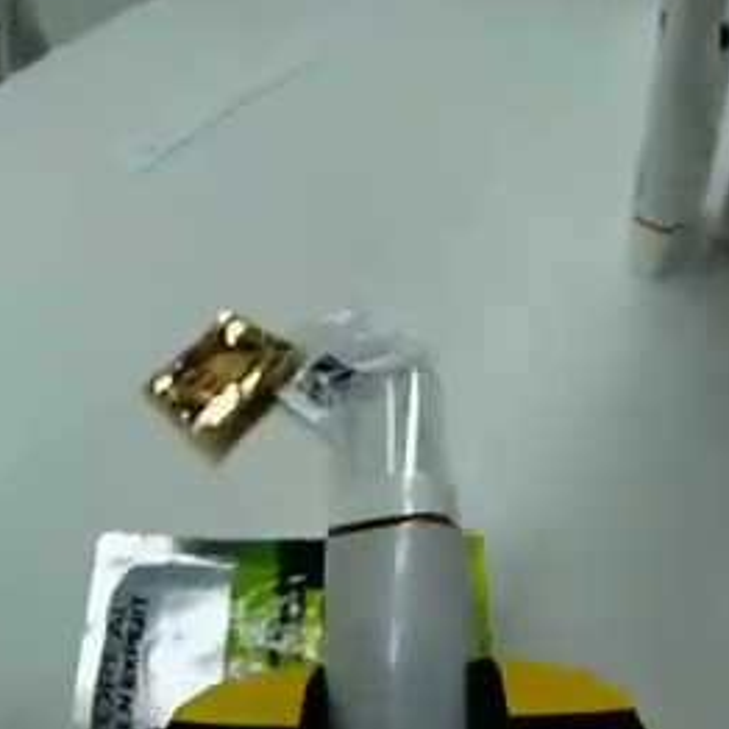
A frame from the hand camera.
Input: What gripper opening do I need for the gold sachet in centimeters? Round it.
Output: 6 centimeters
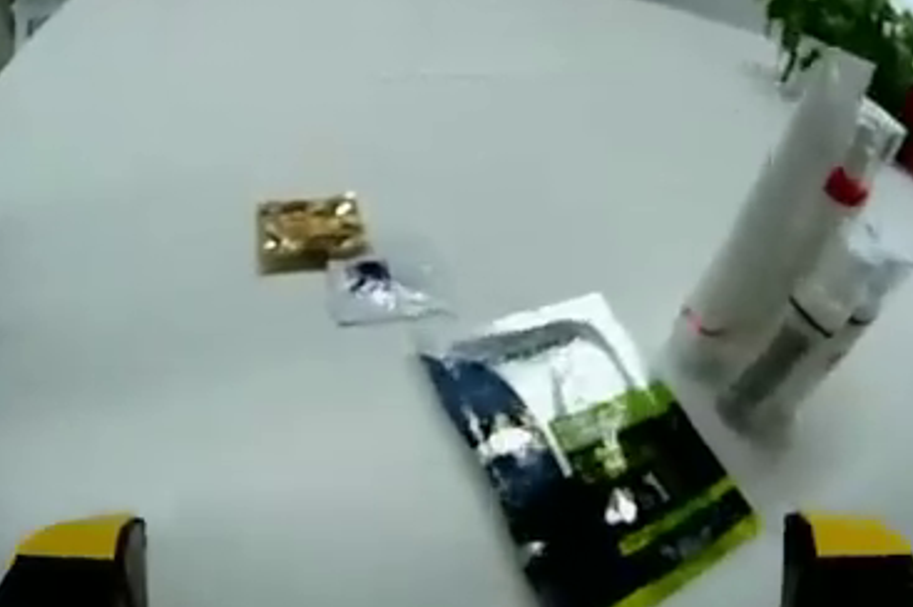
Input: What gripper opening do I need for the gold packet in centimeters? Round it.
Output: 7 centimeters
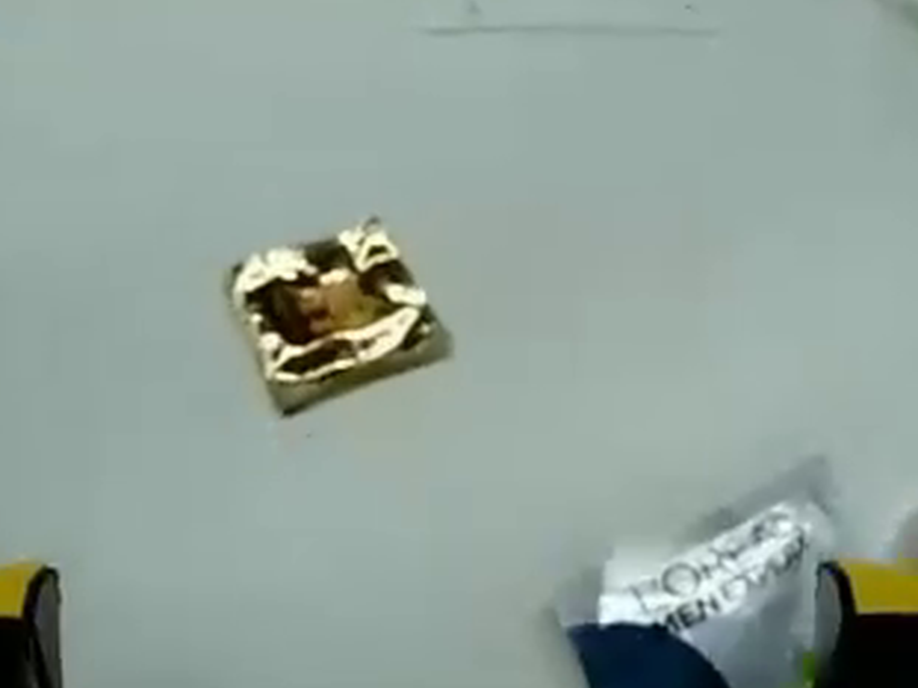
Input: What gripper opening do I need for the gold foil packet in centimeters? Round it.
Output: 6 centimeters
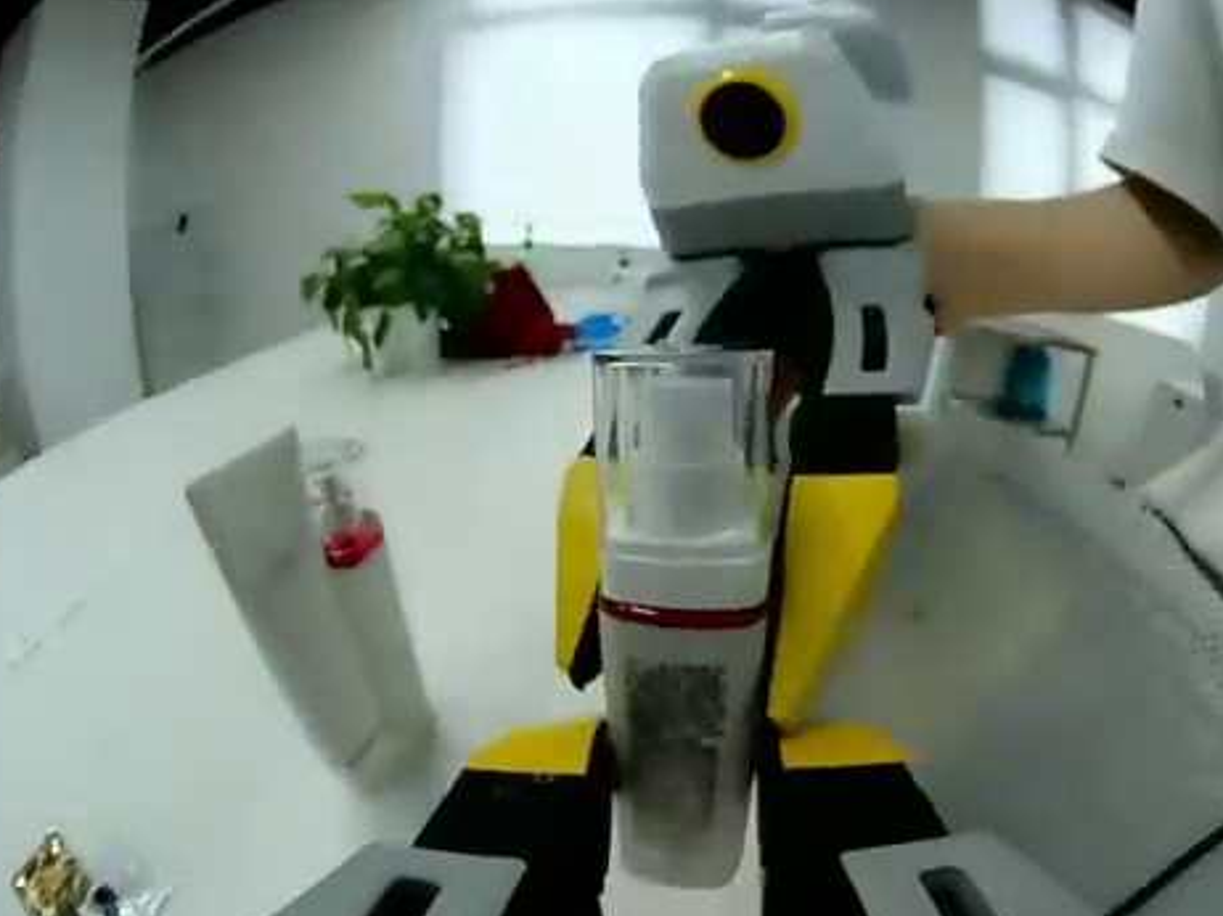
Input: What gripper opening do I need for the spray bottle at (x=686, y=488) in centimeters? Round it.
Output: 3 centimeters
